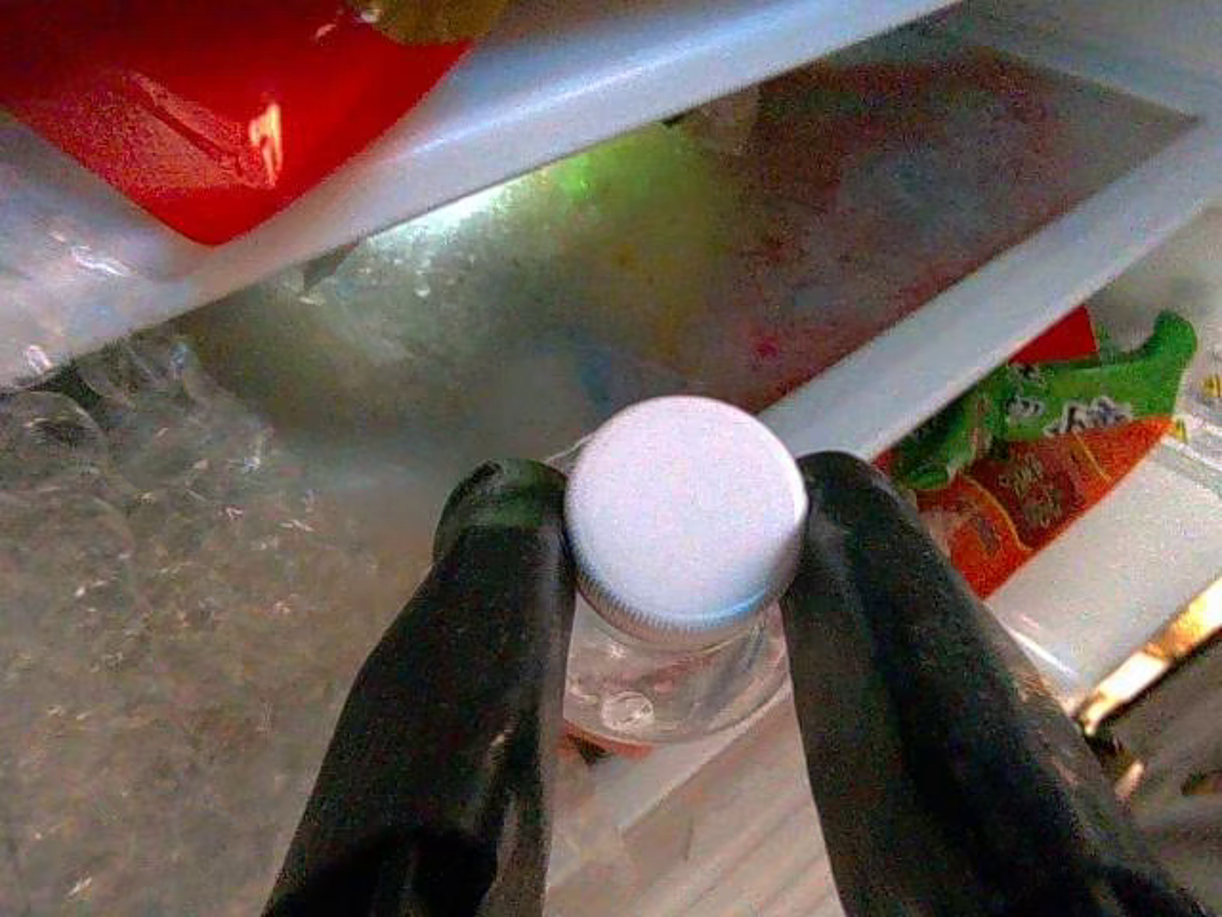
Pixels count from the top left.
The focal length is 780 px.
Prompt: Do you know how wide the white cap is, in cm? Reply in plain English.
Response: Measured across, the white cap comes to 2.7 cm.

